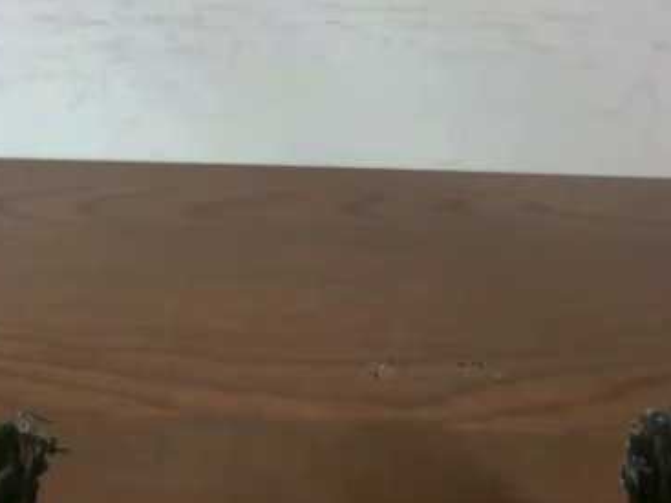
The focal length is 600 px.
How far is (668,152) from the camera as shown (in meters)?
0.60

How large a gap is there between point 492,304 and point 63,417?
0.28m

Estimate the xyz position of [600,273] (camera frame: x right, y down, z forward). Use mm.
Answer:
(202, 17, 458)

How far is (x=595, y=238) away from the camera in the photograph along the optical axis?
19.92 inches

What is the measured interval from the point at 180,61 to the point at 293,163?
148mm

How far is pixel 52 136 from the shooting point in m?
0.61

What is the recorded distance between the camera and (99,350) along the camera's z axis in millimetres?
367

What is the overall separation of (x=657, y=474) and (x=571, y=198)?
0.52 m

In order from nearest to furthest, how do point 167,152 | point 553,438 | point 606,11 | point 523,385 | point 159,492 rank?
point 159,492 < point 553,438 < point 523,385 < point 606,11 < point 167,152

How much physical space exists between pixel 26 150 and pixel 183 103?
18.3 centimetres

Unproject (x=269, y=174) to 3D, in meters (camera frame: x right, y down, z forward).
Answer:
(-0.067, -0.078, 0.603)

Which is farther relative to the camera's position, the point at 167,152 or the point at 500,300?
the point at 167,152

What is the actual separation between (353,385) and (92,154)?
1.380ft

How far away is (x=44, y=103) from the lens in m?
0.59

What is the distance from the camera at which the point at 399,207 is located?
54.5cm

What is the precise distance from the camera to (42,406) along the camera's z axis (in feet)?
1.07

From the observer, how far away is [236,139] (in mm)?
606

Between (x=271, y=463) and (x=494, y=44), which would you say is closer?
(x=271, y=463)

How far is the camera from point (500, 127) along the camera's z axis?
0.59 meters

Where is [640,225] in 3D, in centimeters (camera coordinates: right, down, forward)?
(26.8, -2.2, 52.7)

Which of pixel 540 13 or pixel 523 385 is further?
pixel 540 13

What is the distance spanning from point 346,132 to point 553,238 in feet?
0.74

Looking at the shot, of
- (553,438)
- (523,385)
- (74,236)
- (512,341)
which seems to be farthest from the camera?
(74,236)
